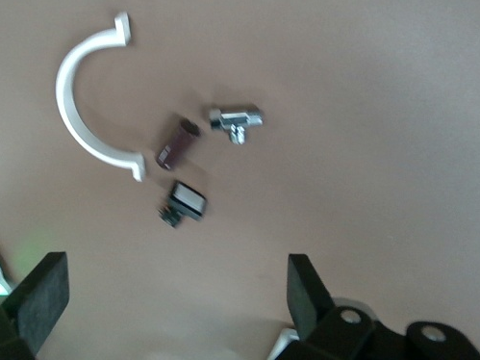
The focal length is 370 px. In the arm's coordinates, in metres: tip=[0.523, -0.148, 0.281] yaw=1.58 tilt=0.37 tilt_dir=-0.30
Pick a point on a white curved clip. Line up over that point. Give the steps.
White curved clip: at (112, 38)
Where the gripper would land: (219, 80)
Error right in the picture ≈ -0.114 m
Error up in the picture ≈ 0.052 m
Picture right, in the arm's axes = (cos(yaw), sin(yaw)) = (cos(1.58), sin(1.58)) = (-0.009, 1.000)
Picture up, in the arm's axes = (-sin(yaw), cos(yaw)) = (-1.000, -0.009)
Move = error right × picture right + error up × picture up = -0.114 × (-0.009, 1.000) + 0.052 × (-1.000, -0.009) = (-0.051, -0.114) m
New position = tip + move = (0.523, -0.148) + (-0.051, -0.114) = (0.472, -0.262) m
Length of the move = √((-0.051)² + (-0.114)²) = 0.125 m
Lined up already (within 0.02 m)? 0.125 ≥ 0.02, so no
